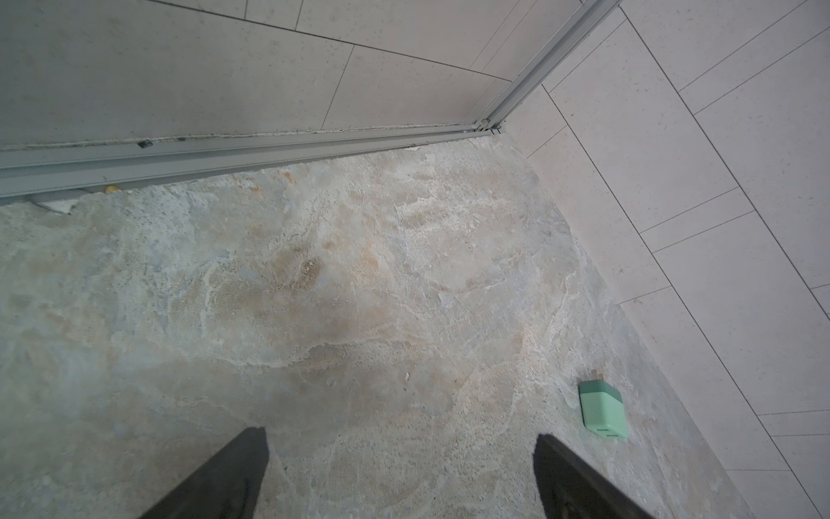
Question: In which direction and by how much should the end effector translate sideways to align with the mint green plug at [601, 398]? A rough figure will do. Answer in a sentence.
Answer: I need to move sideways to line up with the mint green plug at [601, 398], and the move is 20 cm right.

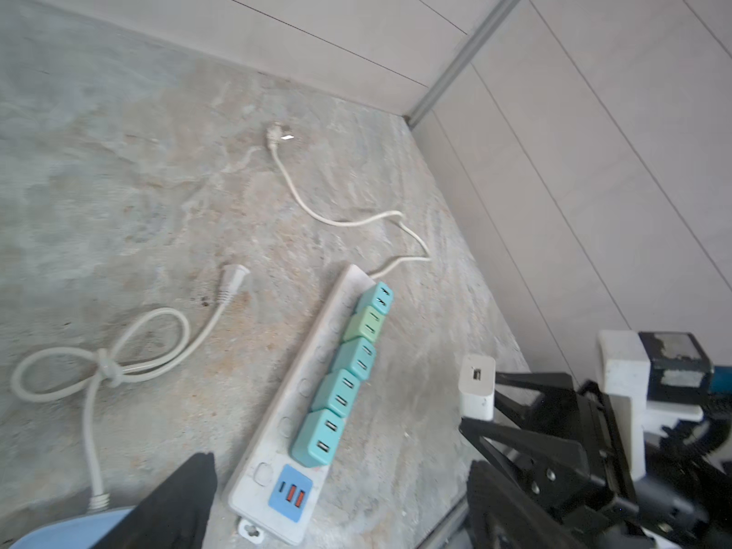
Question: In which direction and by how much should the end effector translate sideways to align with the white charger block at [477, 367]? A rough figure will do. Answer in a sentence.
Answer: I need to move sideways to line up with the white charger block at [477, 367], and the move is 12 cm right.

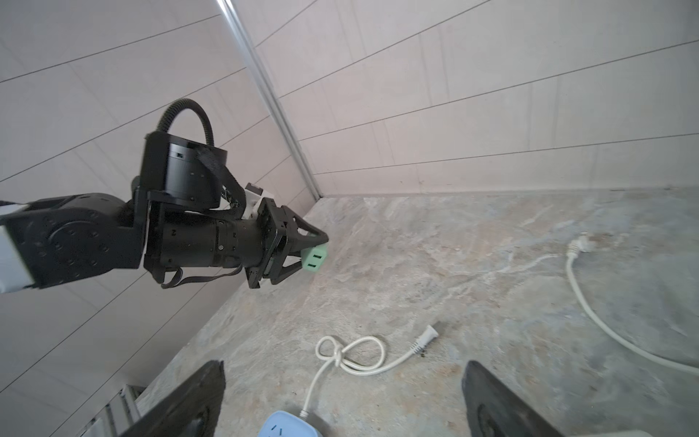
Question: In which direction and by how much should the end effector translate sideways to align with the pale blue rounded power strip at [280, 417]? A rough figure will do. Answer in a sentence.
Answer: I need to move sideways to line up with the pale blue rounded power strip at [280, 417], and the move is 8 cm left.

